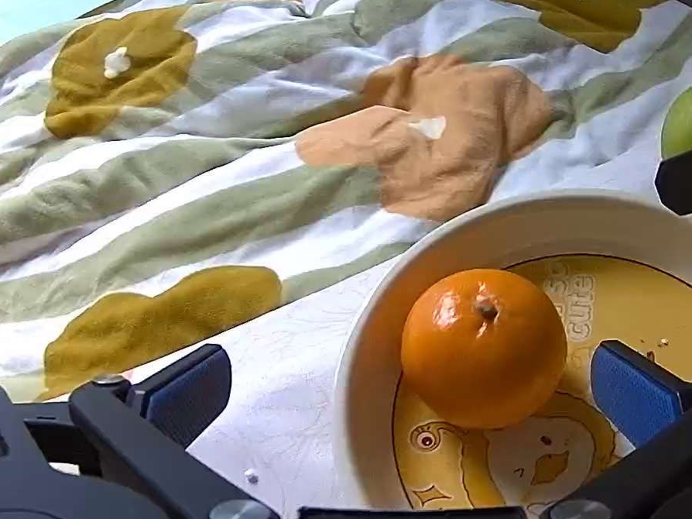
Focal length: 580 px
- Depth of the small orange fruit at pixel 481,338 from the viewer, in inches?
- 7.6 in
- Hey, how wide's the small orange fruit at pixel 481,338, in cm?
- 6.1 cm
